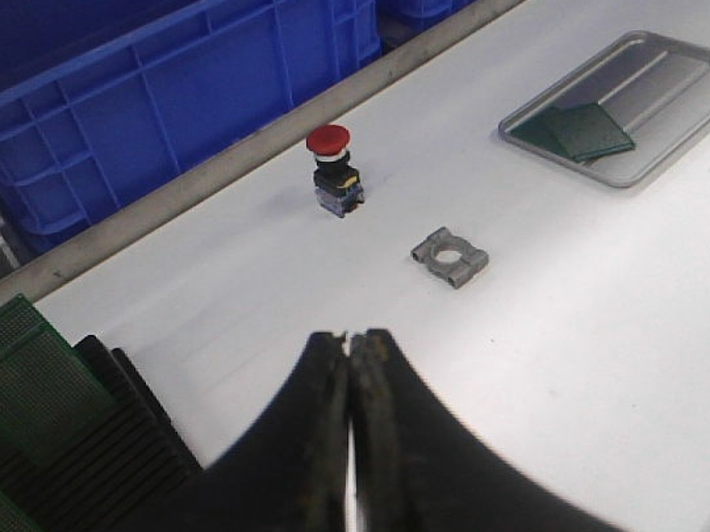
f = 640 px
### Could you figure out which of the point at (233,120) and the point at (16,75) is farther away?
The point at (16,75).

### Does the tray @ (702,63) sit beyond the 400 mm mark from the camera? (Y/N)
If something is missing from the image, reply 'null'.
Y.

